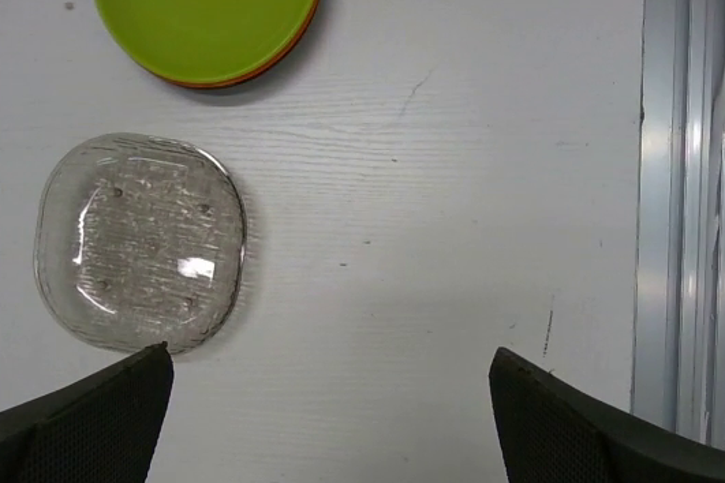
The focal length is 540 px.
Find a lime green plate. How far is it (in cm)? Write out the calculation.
Location: (201, 25)
Endpoints: (105, 25), (307, 25)
Span in the image = 307 - 105 = 202 px
Physical span ≈ 13.3 cm
Distance from the camera = focal length × physical span / span in the image = 540 × 13.3 / 202 = 35.6 cm
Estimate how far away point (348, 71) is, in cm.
35.5
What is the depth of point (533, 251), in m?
0.35
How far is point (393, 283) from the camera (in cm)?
35.9
